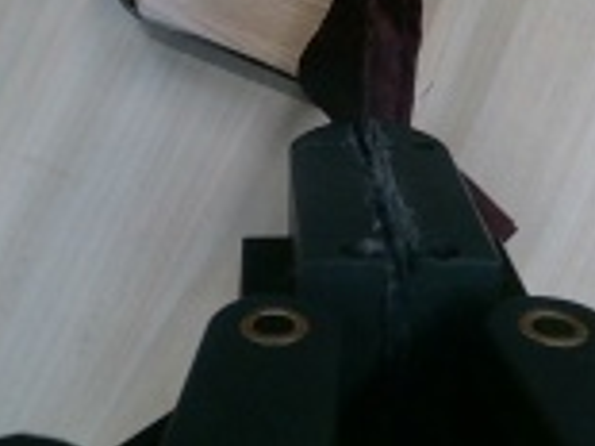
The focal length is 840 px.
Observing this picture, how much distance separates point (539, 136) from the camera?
30.5 centimetres

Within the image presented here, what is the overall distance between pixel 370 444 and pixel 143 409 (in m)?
0.23

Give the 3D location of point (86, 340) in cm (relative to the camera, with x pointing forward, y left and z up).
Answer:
(30.5, 7.6, -4.2)

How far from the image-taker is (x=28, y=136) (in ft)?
1.02

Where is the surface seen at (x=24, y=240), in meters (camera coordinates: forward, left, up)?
(0.308, 0.100, -0.006)

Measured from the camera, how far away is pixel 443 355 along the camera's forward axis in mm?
85

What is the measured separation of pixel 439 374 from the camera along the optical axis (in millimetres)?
85

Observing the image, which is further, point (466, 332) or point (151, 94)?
point (151, 94)

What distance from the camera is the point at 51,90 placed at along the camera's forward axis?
0.31m

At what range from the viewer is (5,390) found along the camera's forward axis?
30.4 centimetres

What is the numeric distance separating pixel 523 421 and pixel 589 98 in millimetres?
261

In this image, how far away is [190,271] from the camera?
1.000ft

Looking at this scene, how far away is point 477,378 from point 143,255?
9.38 inches

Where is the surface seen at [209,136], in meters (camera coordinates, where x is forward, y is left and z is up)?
(0.308, 0.033, 0.032)

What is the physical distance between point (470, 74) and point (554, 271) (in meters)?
0.08

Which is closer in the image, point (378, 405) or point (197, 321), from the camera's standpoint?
point (378, 405)

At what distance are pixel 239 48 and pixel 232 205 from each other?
58 millimetres

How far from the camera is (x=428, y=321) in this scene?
8.4 centimetres

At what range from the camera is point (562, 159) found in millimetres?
304

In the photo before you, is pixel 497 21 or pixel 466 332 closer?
pixel 466 332

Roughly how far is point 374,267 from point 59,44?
0.26m
